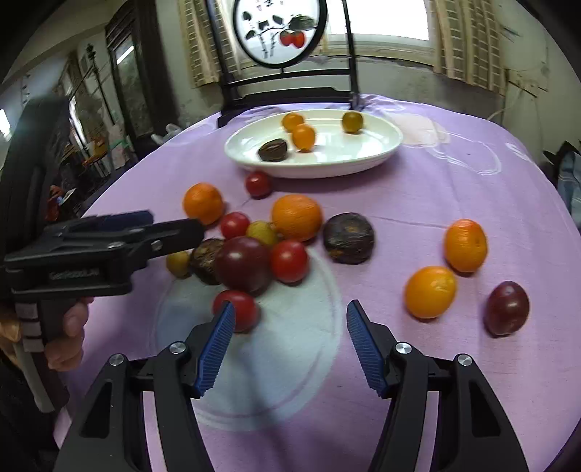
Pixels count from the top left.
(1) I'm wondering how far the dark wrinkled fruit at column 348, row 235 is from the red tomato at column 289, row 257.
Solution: 4.8 cm
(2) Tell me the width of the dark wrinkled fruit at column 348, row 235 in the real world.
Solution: 4.0 cm
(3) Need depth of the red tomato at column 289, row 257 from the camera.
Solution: 15.9 cm
